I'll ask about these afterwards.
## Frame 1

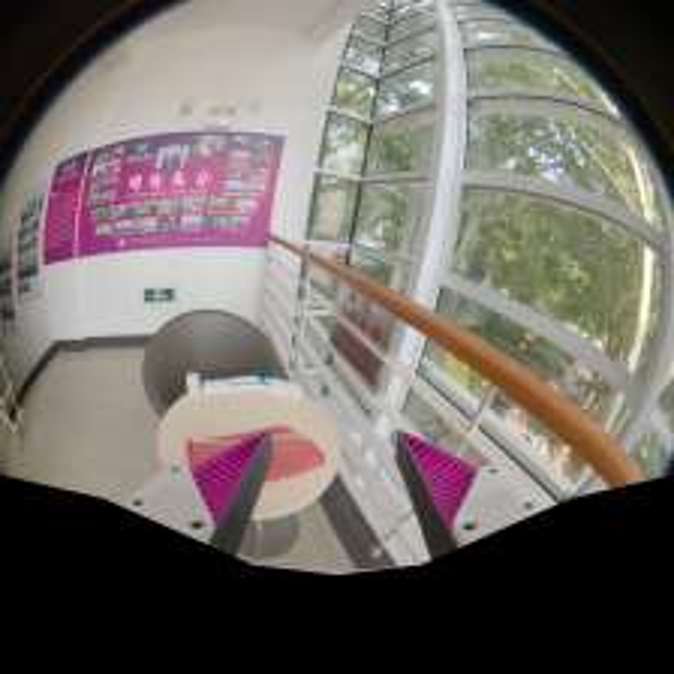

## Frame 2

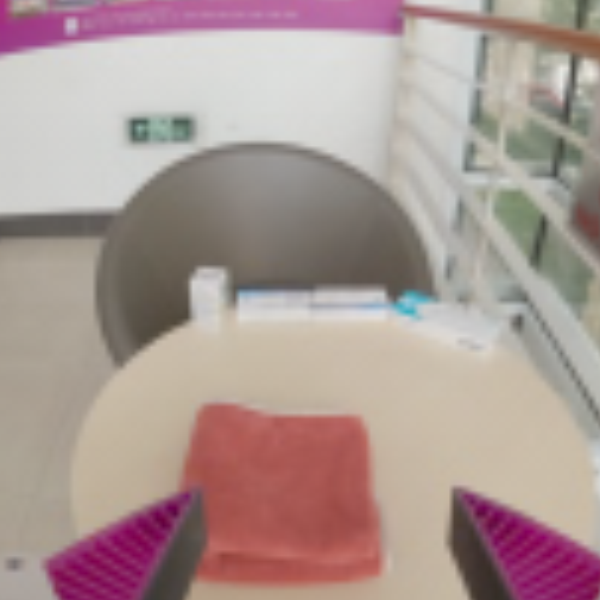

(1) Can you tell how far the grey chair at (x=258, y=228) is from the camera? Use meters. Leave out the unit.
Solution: 1.4
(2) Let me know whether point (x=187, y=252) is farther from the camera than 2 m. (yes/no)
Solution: no
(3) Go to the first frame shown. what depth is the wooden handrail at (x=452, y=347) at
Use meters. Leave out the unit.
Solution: 0.6
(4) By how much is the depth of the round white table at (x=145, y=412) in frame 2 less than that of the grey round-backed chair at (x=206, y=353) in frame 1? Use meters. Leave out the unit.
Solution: 0.9
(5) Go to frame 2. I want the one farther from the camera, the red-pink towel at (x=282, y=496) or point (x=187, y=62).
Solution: point (x=187, y=62)
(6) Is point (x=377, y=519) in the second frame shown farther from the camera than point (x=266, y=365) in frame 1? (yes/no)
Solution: no
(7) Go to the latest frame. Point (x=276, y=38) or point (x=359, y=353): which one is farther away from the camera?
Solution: point (x=276, y=38)
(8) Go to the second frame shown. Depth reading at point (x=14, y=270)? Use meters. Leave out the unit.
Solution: 2.4
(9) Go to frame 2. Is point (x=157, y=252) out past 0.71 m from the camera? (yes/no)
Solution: yes
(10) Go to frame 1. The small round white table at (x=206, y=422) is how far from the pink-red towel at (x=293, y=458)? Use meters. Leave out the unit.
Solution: 0.3
